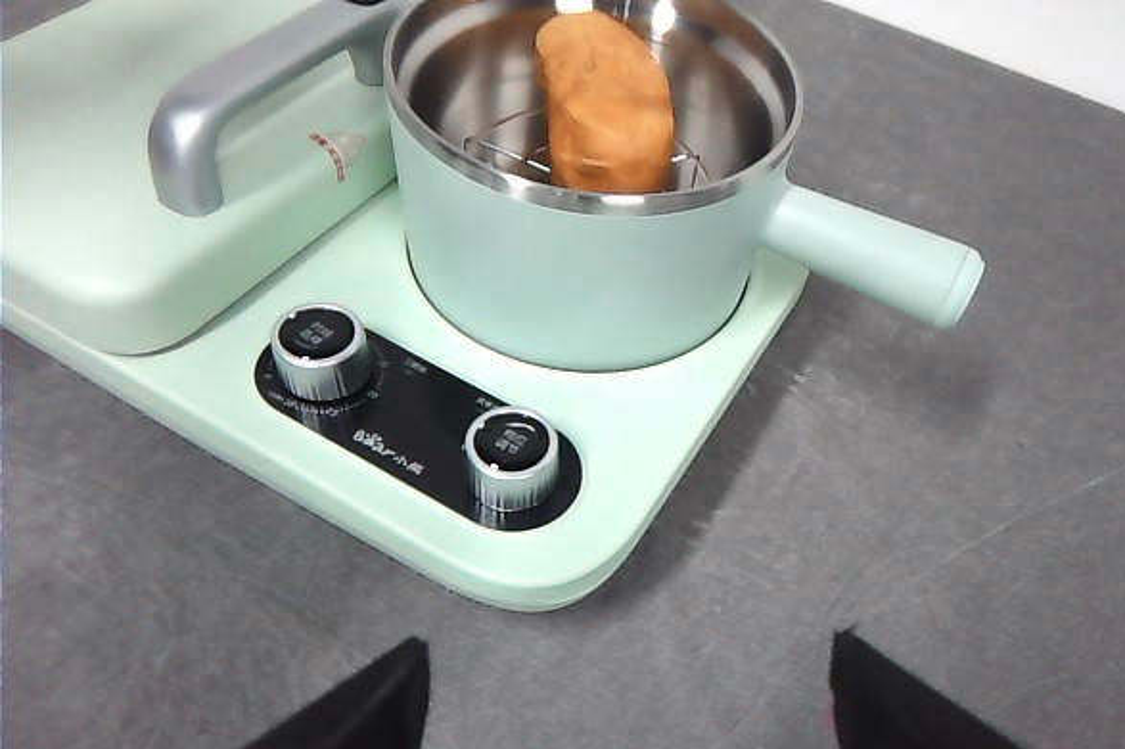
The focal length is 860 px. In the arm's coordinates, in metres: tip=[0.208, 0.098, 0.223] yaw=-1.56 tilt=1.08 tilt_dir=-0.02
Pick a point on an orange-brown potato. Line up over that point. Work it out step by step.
Orange-brown potato: pixel (604, 98)
Spot straight below the gripper: below the picture
Error right in the picture ≈ -0.009 m
Error up in the picture ≈ 0.253 m
Picture right, in the arm's axes = (cos(yaw), sin(yaw)) = (cos(-1.56), sin(-1.56)) = (0.011, -1.000)
Picture up, in the arm's axes = (-sin(yaw), cos(yaw)) = (1.000, 0.011)
Move = error right × picture right + error up × picture up = -0.009 × (0.011, -1.000) + 0.253 × (1.000, 0.011) = (0.253, 0.012) m
Target = tip + move = (0.208, 0.098) + (0.253, 0.012) = (0.461, 0.110) m
Distance to move = √(0.253² + 0.012²) = 0.253 m
Lined up before the move (within 0.02 m)? 0.253 ≥ 0.02, so no
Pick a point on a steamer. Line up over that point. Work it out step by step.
Steamer: pixel (577, 259)
Spot straight below the gripper: below the picture
Error right in the picture ≈ -0.015 m
Error up in the picture ≈ 0.189 m
Picture right, in the arm's axes = (cos(yaw), sin(yaw)) = (cos(-1.56), sin(-1.56)) = (0.011, -1.000)
Picture up, in the arm's axes = (-sin(yaw), cos(yaw)) = (1.000, 0.011)
Move = error right × picture right + error up × picture up = -0.015 × (0.011, -1.000) + 0.189 × (1.000, 0.011) = (0.189, 0.017) m
Target = tip + move = (0.208, 0.098) + (0.189, 0.017) = (0.397, 0.115) m
Distance to move = √(0.189² + 0.017²) = 0.190 m
Lined up before the move (within 0.02 m)? 0.190 ≥ 0.02, so no
